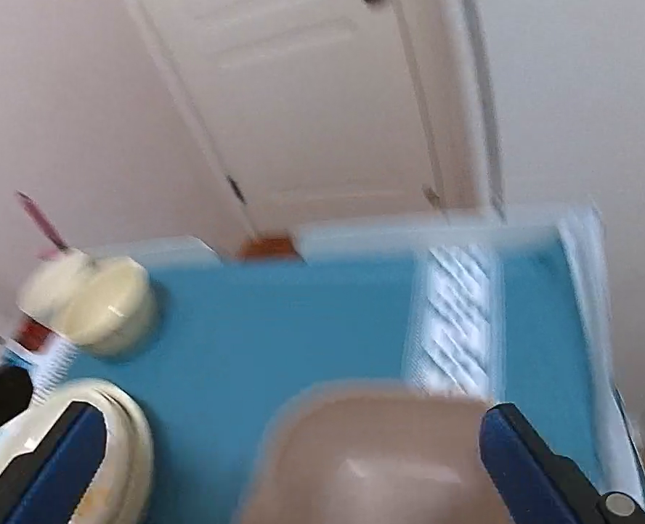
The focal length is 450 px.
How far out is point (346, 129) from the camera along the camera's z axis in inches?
51.62

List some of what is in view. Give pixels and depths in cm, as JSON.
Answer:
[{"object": "beige plastic basin", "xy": [376, 520], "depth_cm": 23.5}]

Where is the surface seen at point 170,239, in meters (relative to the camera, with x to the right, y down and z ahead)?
(-0.496, -0.077, 1.395)

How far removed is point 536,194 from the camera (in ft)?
1.582

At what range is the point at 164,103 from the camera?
4.339ft

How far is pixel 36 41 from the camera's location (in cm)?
86.3

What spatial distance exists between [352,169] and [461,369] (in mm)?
1168

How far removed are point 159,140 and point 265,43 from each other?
45.9 centimetres

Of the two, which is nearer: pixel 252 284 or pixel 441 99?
pixel 252 284

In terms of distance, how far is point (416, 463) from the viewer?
0.819ft

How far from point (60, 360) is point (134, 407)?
19.1 cm

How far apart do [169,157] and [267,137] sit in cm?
33.0

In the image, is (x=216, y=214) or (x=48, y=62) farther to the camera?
(x=216, y=214)

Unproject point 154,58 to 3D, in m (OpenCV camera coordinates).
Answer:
(-0.531, -0.665, 1.255)

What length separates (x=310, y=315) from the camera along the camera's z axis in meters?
0.388

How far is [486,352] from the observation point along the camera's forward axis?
12.08 inches

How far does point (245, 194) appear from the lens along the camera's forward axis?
163.0 cm

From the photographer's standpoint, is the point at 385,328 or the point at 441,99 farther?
the point at 441,99
